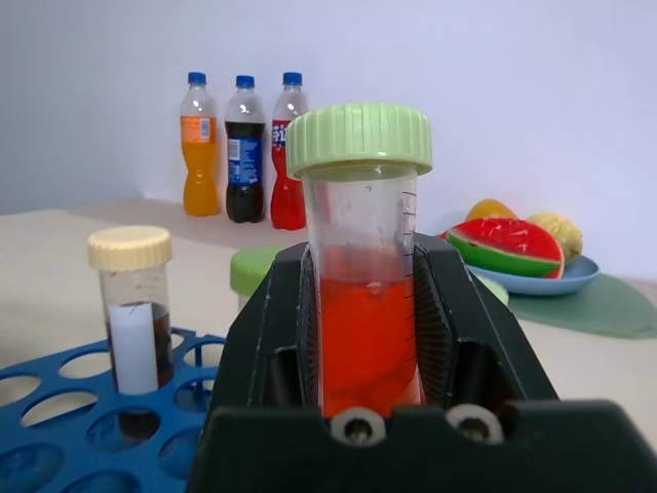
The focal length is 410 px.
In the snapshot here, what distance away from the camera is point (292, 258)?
9.0 centimetres

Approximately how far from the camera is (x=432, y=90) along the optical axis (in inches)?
23.41

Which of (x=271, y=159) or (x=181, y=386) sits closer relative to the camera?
(x=181, y=386)

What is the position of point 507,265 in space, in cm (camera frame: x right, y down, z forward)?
(19.5, 2.1, 43.1)

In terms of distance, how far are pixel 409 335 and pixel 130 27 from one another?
0.920 m

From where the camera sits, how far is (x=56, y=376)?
196 mm

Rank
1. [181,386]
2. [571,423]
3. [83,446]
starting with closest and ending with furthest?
[571,423]
[83,446]
[181,386]

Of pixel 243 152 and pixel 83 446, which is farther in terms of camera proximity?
pixel 243 152

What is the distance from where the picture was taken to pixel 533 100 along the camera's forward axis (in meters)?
0.544

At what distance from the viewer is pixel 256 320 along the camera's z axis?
0.070 m

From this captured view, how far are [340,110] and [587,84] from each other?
0.579 meters

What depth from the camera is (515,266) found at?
0.428 metres

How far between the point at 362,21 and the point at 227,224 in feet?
1.274

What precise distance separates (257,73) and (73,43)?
1.554ft

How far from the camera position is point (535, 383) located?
6.4 centimetres

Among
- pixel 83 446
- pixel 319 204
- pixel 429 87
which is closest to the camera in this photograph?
pixel 319 204

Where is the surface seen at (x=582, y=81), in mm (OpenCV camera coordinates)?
(331, -211, 517)

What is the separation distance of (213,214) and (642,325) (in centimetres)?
65.5

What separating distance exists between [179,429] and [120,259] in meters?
0.074

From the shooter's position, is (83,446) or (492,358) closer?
(492,358)

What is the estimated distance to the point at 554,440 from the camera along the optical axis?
0.053 meters

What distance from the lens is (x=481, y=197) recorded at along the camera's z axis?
0.597 meters

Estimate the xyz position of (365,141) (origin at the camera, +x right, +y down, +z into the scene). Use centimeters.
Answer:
(0.8, -2.0, 7.8)
